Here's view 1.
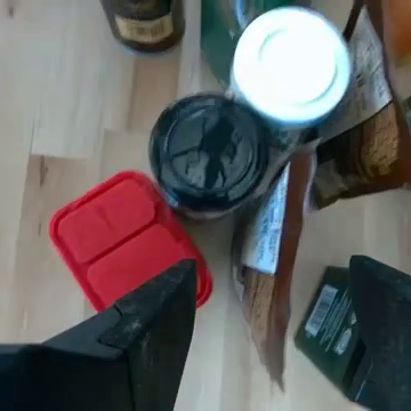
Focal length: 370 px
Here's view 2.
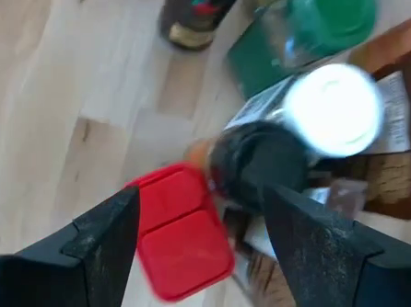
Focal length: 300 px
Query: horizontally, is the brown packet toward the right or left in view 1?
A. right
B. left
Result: A
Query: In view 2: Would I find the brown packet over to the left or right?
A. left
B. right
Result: B
